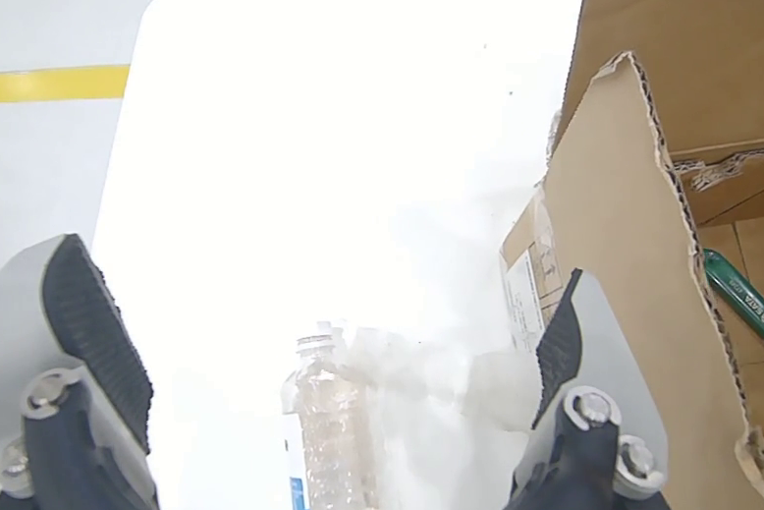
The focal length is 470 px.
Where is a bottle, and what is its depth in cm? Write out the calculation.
Pixel: (324, 393)
Edges: (302, 446), (373, 434)
Size in pixels = √((373 − 302)² + (446 − 434)²) = 72 px
Actual size ≈ 5.8 cm
Distance from the camera = focal length × actual size / size in pixels = 470 × 5.8 / 72 = 37.9 cm
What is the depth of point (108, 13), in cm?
130.3
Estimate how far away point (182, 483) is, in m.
0.394
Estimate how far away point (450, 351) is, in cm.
38.3
